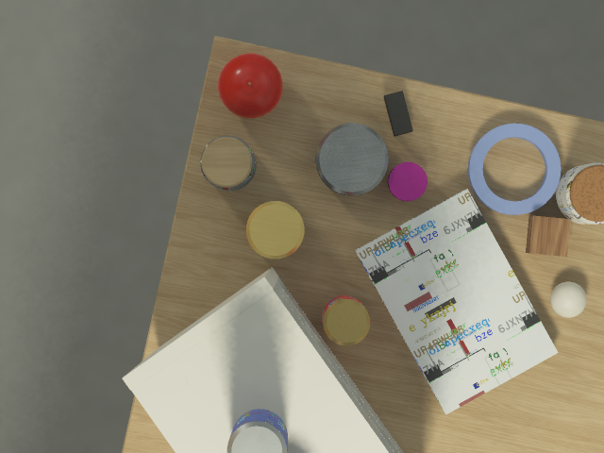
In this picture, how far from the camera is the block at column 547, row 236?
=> around 2.43m
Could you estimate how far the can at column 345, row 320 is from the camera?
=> around 2.34m
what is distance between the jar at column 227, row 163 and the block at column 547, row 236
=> around 0.39m
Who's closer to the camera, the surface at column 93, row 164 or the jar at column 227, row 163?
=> the jar at column 227, row 163
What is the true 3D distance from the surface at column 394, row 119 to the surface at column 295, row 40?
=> around 1.00m
